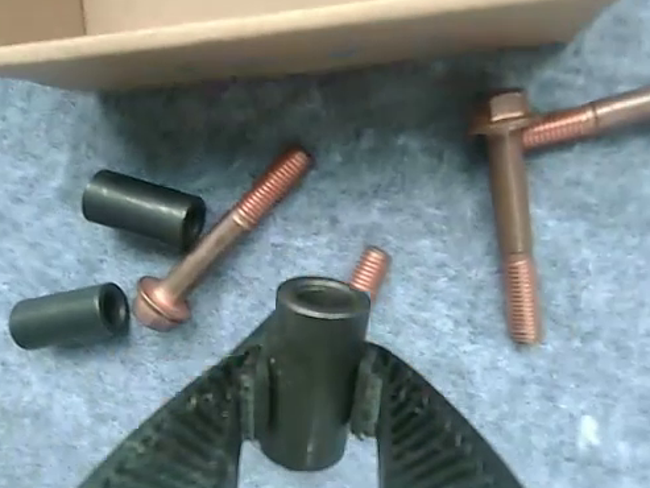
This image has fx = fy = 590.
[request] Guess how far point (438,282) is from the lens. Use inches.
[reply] 7
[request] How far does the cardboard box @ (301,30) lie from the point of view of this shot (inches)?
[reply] 5
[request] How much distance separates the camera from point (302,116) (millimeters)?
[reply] 188
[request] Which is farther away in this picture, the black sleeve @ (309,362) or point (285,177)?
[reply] point (285,177)
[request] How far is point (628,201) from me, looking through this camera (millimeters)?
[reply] 171
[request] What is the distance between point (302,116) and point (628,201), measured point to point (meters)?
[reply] 0.10
